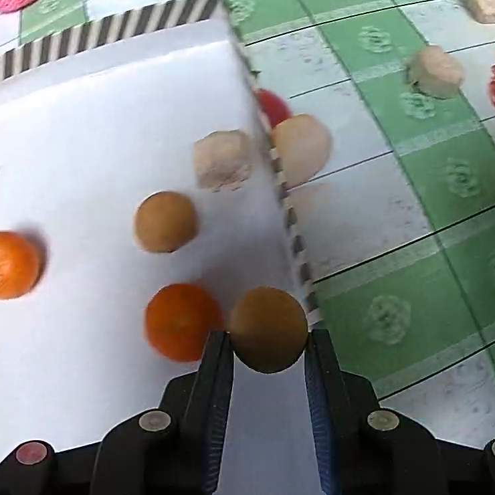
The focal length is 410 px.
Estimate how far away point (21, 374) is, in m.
0.167
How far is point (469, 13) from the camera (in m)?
0.223
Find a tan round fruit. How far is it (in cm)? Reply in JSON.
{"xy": [266, 323], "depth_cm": 11.0}
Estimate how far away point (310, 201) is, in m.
0.194
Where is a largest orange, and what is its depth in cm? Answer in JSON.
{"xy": [180, 314], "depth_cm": 15.3}
